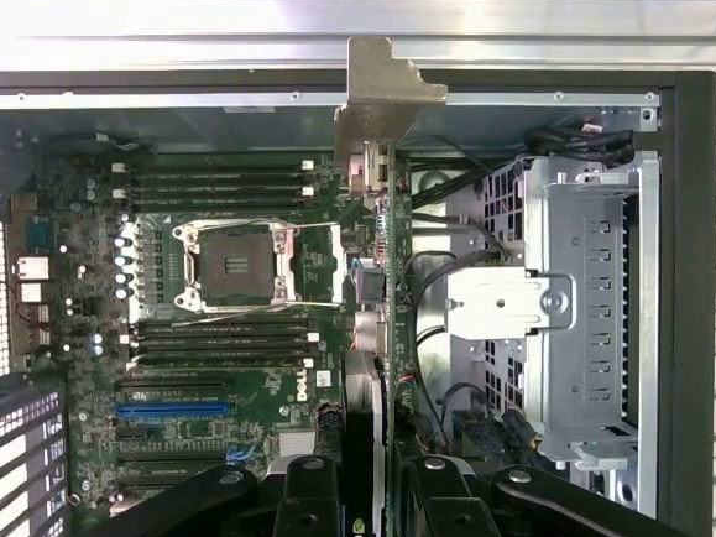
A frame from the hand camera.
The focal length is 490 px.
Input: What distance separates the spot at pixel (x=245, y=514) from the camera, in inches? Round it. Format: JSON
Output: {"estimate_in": 4}
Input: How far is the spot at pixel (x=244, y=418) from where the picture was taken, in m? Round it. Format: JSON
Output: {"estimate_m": 0.40}
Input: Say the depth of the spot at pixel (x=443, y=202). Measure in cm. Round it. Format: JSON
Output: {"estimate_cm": 42}
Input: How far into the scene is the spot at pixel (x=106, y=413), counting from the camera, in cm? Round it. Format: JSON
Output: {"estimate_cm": 39}
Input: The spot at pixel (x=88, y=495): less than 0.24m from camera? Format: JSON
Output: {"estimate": false}
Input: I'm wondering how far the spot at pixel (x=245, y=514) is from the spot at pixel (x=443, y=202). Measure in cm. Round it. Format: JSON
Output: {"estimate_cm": 36}
